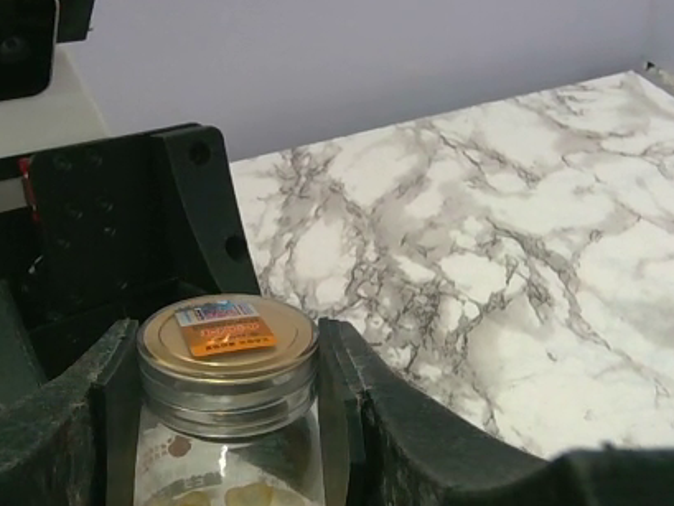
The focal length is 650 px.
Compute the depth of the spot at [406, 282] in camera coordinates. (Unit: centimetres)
Looks like 48.2 cm.
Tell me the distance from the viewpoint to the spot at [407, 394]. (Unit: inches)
Roughly 3.9 in.
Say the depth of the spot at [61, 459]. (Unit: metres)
About 0.077 m.
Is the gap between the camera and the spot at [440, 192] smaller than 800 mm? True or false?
true
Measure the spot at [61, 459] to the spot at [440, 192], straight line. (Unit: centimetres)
It comes to 51.6 cm.
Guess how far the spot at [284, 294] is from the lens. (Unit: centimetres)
49.4 cm, roughly.
